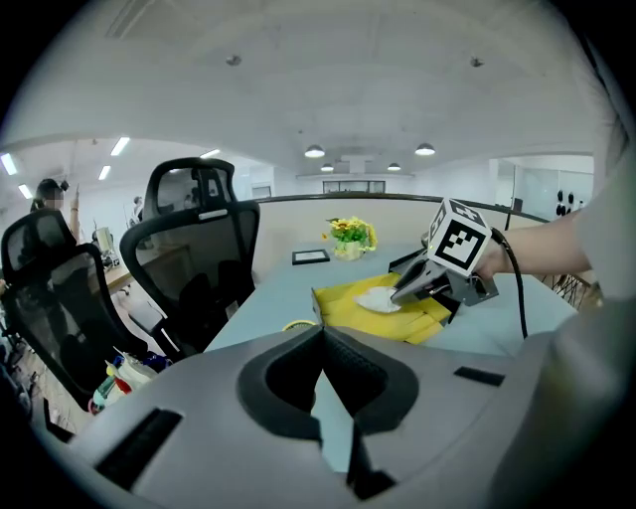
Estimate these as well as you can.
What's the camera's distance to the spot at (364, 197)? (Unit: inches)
28.9 in.

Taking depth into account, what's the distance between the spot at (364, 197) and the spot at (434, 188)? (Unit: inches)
250.0 in.

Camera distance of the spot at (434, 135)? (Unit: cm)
314.6 cm.

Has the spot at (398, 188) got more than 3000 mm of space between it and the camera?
Yep.

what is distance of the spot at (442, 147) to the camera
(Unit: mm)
3540 mm.

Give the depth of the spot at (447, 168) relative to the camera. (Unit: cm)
402.4 cm.

